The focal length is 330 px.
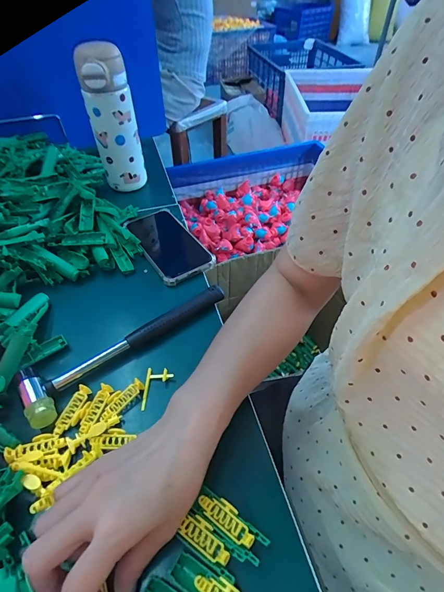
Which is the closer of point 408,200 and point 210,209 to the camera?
point 408,200

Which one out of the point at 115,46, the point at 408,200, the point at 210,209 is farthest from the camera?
the point at 210,209

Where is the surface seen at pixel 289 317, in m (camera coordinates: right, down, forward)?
(0.065, 0.020, 0.314)

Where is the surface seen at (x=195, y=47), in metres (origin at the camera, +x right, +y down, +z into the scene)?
(-0.090, -0.829, 1.094)

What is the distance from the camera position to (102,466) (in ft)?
0.772

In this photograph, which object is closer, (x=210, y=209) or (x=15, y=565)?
(x=15, y=565)

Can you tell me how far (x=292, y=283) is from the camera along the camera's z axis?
32.7 cm

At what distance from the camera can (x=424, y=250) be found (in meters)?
0.163

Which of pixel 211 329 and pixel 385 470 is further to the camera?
pixel 211 329

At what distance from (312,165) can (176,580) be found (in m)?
1.491

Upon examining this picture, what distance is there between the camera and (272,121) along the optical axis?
2.413 m

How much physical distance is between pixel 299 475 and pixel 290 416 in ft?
0.218

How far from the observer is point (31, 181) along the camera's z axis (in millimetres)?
480

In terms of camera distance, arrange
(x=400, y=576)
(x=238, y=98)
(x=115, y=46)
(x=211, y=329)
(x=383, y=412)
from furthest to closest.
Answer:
1. (x=238, y=98)
2. (x=115, y=46)
3. (x=211, y=329)
4. (x=400, y=576)
5. (x=383, y=412)

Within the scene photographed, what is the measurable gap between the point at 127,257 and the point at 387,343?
1.181 ft

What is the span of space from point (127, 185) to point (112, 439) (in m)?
0.426

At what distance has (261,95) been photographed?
237.5cm

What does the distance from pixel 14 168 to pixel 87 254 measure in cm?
18.7

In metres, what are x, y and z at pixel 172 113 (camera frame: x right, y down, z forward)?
(-0.172, -0.631, 1.132)

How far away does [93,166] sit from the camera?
23.99 inches

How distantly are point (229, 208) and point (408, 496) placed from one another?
3.812ft

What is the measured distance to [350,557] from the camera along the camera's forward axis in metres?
0.293

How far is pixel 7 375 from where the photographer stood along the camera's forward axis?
346 millimetres
